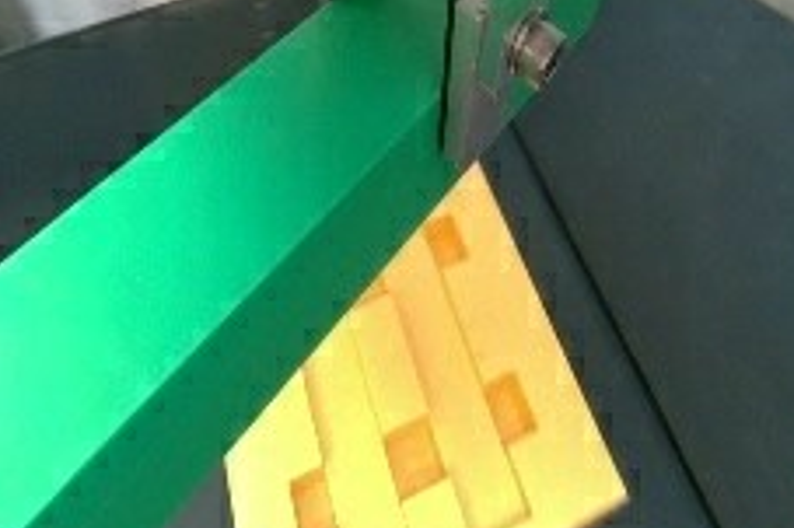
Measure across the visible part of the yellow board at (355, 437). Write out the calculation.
Real size ~ 22.5 cm
Endpoints: (233, 493), (558, 346)
Size in the image = sqrt((558 - 233)**2 + (493 - 346)**2) = 357 px
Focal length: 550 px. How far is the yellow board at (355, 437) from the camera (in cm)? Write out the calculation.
Distance = focal length * real size / size in the image = 550 * 22.5 / 357 = 34.7 cm
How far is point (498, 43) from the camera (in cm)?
12.5
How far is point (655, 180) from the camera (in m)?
0.423
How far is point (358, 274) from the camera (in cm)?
14.3
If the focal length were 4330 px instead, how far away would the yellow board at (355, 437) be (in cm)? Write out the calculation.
Distance = focal length * real size / size in the image = 4330 * 22.5 / 357 = 272.9 cm
